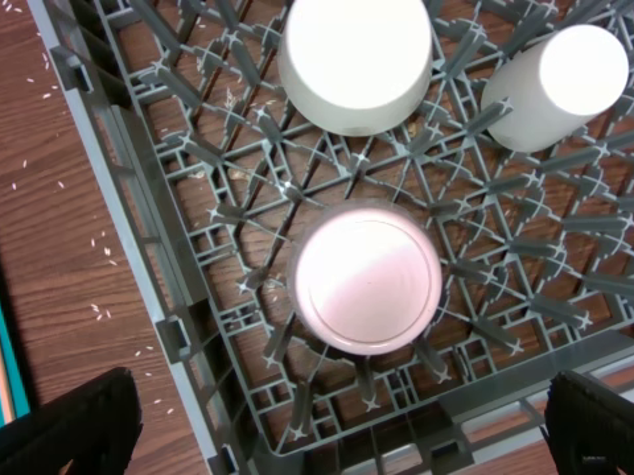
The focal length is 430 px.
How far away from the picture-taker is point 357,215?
0.926 feet

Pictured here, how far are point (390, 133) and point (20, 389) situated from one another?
38.8 cm

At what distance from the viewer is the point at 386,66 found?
0.280 meters

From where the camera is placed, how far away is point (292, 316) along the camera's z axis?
360 mm

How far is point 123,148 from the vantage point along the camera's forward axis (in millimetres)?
314

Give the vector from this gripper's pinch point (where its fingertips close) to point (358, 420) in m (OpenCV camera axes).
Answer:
(0.031, 0.125, 0.276)

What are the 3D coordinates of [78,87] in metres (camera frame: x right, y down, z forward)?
(-0.155, -0.098, 0.286)

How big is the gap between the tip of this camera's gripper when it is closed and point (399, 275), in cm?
19.3

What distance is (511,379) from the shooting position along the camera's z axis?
0.344m

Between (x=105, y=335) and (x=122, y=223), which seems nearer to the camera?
(x=122, y=223)

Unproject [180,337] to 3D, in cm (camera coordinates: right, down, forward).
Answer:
(-9.3, 6.8, 29.8)

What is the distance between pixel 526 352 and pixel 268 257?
0.240 m

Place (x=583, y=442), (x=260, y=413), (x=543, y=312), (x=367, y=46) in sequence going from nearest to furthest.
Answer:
(x=583, y=442)
(x=367, y=46)
(x=543, y=312)
(x=260, y=413)

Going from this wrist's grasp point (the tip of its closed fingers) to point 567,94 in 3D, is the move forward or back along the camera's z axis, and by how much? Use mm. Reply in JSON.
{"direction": "forward", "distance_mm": 157}

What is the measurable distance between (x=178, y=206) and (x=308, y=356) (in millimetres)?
171

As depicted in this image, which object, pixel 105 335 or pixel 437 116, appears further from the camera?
pixel 105 335

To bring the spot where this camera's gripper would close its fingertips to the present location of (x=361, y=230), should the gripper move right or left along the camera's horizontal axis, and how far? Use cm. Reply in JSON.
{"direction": "right", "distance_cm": 2.4}

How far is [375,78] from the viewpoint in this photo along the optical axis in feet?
0.922

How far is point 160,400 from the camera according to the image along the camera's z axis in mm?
387

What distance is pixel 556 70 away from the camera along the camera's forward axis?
0.826ft

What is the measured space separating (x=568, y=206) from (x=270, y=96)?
0.910 feet

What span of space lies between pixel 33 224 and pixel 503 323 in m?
0.420

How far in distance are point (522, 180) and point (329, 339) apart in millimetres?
198

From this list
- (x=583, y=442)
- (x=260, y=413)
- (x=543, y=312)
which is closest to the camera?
(x=583, y=442)

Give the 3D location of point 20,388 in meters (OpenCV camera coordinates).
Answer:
(-0.257, 0.131, 0.384)

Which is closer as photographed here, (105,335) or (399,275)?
(399,275)

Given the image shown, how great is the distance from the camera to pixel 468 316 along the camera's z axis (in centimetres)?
36.4
